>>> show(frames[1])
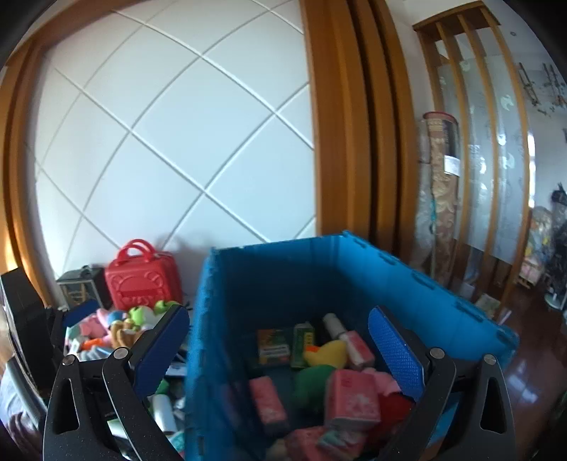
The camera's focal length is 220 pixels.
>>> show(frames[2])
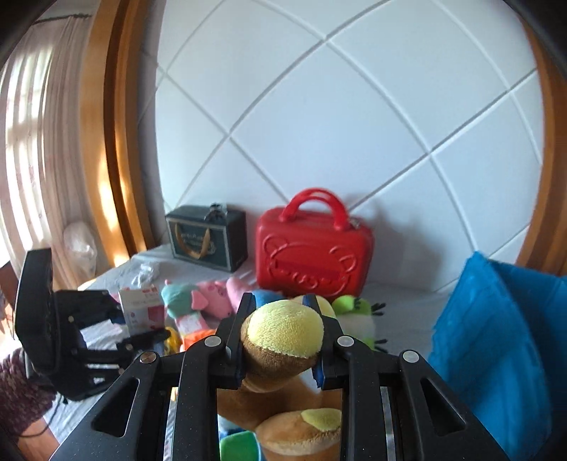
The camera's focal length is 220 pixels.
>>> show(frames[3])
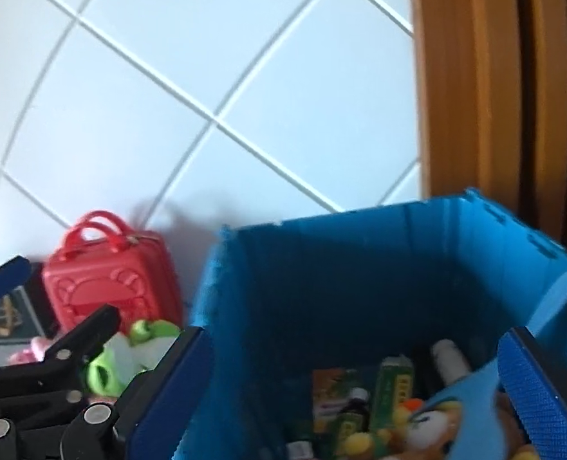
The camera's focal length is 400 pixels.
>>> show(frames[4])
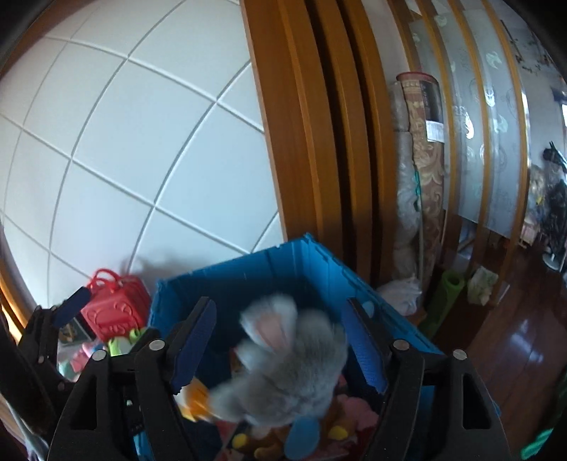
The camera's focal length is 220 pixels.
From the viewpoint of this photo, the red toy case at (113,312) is 58.4 cm away.
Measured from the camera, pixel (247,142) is 70.9 cm away.
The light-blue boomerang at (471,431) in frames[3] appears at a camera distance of 26.5 cm.
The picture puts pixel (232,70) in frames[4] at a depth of 58.2 cm.
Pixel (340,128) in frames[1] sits 73.5 cm from the camera.
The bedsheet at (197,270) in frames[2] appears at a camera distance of 74.7 cm.
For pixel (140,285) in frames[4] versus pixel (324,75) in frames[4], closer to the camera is pixel (324,75) in frames[4].
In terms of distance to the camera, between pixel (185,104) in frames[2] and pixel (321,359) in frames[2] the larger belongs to pixel (185,104) in frames[2].
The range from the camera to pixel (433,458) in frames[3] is 27.5 cm.
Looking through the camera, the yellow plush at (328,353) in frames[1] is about 44.8 cm away.
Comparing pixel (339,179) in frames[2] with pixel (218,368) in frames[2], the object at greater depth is pixel (339,179) in frames[2].
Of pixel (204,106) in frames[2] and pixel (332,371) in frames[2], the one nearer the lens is pixel (332,371) in frames[2].
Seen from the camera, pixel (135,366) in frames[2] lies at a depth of 5.7 cm.
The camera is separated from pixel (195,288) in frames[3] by 97.8 cm.
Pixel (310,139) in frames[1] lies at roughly 83.7 cm from the camera.
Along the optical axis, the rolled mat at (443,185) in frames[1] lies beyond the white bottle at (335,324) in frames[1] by 24.0 cm.
